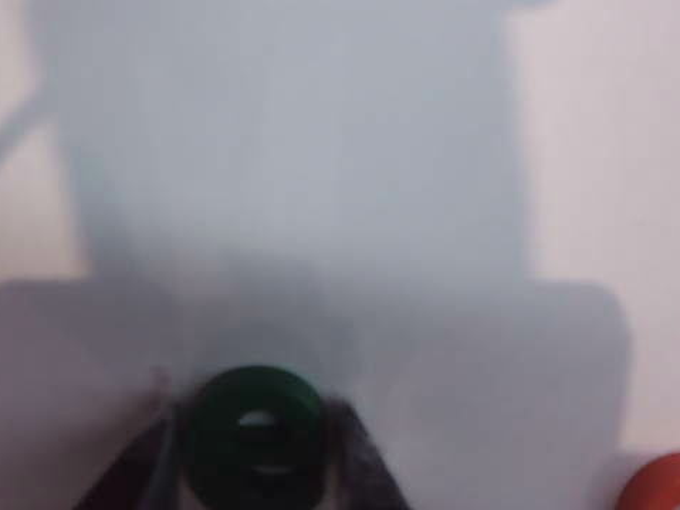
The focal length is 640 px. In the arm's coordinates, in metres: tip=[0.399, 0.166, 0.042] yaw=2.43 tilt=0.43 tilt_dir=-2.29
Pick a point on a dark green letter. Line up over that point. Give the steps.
Dark green letter: pixel (253, 433)
Spot straight below the gripper: (255, 418)
Gap right in the image: about 0.000 m
Gap up in the image: about -0.001 m
Image right, in the arm's axes = (cos(yaw), sin(yaw)) = (cos(2.43), sin(2.43)) = (-0.757, 0.653)
Image up, in the arm's axes = (-sin(yaw), cos(yaw)) = (-0.653, -0.757)
Move = gap right * image right + gap up * image up = 0.000 * (-0.757, 0.653) + (-0.001) * (-0.653, -0.757) = (0.001, 0.001) m
Target = tip + move = (0.399, 0.166) + (0.001, 0.001) = (0.400, 0.167) m
Distance to move = sqrt(0.001^2 + 0.001^2) = 0.001 m
Lined up already (within 0.02 m)? 0.001 < 0.02, so yes
